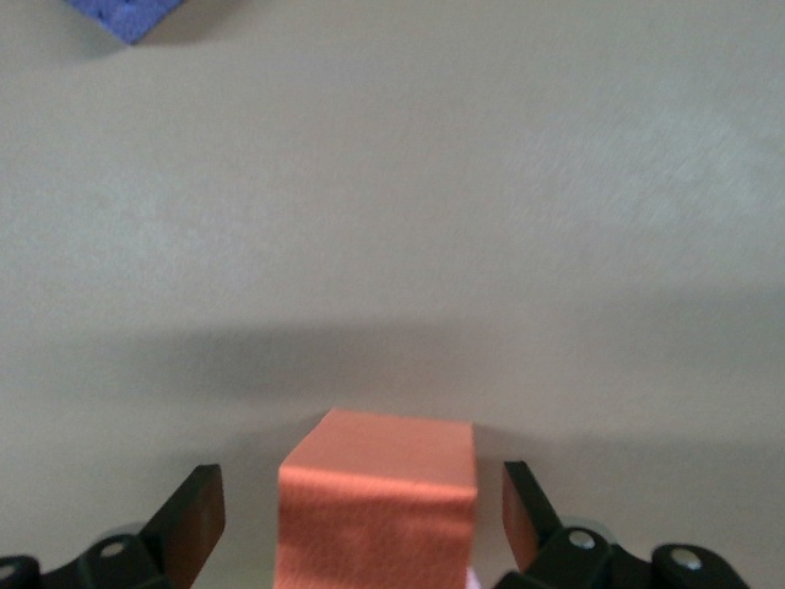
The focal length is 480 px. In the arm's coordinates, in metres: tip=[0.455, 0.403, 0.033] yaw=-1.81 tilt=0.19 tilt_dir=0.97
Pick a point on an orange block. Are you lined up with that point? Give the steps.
Orange block: pixel (377, 490)
Going straight down, the gripper lands at: (363, 469)
Offset right in the image ≈ 0.010 m
Offset up in the image ≈ 0.005 m (measured parallel to the ground, though from here the point appears below the landing spot)
Image right, in the arm's axes = (cos(yaw), sin(yaw)) = (cos(-1.81), sin(-1.81)) = (-0.237, -0.972)
Image up, in the arm's axes = (-sin(yaw), cos(yaw)) = (0.972, -0.237)
Move = offset right × image right + offset up × image up = 0.010 × (-0.237, -0.972) + 0.005 × (0.972, -0.237) = (0.002, -0.011) m
New position = tip + move = (0.455, 0.403) + (0.002, -0.011) = (0.457, 0.392) m
Distance to move = √(0.002² + (-0.011)²) = 0.011 m
Lined up (within 0.02 m)? 0.011 < 0.02, so yes
